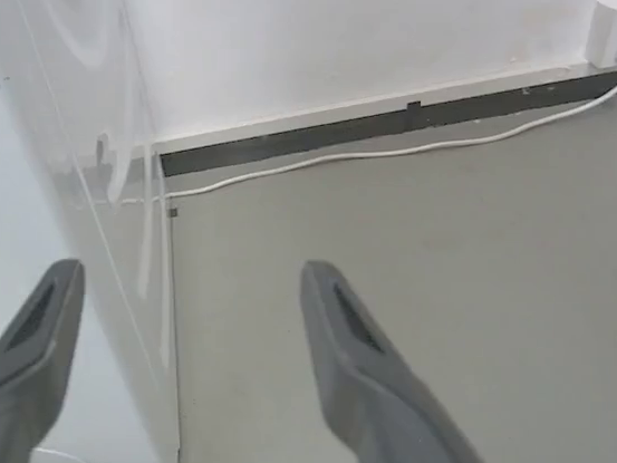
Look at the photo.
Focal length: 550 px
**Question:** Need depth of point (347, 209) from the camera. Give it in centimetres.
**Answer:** 78.7 cm

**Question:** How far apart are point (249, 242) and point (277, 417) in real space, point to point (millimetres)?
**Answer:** 265 mm

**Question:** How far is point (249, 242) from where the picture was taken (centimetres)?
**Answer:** 74.5 cm

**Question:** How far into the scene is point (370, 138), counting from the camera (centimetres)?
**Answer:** 89.2 cm

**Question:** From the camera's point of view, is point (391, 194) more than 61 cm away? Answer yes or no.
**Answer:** yes

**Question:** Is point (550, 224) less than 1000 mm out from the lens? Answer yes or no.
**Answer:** yes

